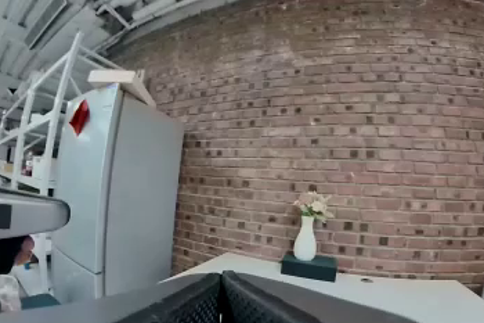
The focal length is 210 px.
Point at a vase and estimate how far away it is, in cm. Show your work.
Position in the image: (304, 246)
Opposite edges: (304, 216), (304, 261)
Size in the image = 261 - 216 = 45 px
Real size: about 20.9 cm
Depth = focal length * real size / size in the image = 210 * 20.9 / 45 = 97.5 cm
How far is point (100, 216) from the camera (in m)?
0.843
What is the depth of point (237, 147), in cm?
127.4
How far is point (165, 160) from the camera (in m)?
1.225
